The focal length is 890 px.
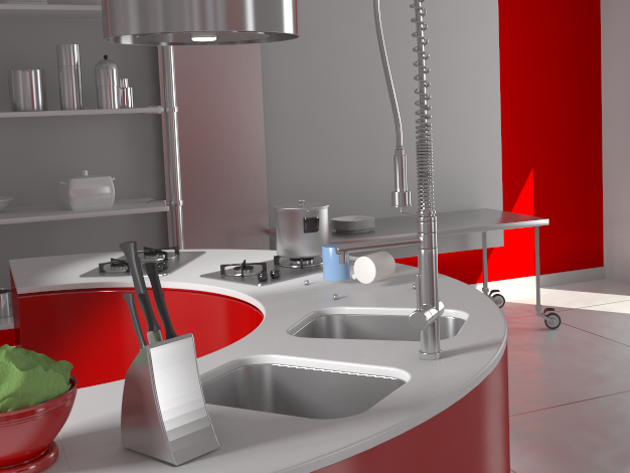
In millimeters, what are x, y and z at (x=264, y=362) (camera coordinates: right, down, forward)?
(-109, 274, 1980)

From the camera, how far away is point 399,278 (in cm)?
274

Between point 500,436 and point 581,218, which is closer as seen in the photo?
point 500,436

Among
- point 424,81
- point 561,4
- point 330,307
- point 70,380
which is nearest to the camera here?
point 70,380

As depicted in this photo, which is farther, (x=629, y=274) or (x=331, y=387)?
(x=629, y=274)

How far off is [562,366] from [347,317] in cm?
261

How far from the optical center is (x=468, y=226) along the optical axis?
16.8 ft

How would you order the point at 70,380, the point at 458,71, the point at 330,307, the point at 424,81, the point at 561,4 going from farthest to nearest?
the point at 561,4 → the point at 458,71 → the point at 330,307 → the point at 424,81 → the point at 70,380

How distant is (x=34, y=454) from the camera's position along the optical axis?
4.61 feet

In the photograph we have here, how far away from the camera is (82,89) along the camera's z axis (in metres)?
4.61

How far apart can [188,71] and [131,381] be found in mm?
3906

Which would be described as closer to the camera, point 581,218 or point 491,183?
point 491,183

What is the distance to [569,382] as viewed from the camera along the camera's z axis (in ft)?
14.4

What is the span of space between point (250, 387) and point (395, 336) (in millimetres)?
520

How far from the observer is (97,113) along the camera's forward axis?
4.50 meters

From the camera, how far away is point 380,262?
2.57 metres

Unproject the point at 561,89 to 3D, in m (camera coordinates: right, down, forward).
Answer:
(1.83, -1.10, 6.48)

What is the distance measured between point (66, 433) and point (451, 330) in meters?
1.07

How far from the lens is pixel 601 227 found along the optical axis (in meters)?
6.76

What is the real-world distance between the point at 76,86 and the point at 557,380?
9.28ft

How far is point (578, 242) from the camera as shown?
6.69 m

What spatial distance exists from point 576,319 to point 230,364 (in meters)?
4.11

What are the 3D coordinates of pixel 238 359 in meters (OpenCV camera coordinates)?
(-0.16, 0.26, 1.96)
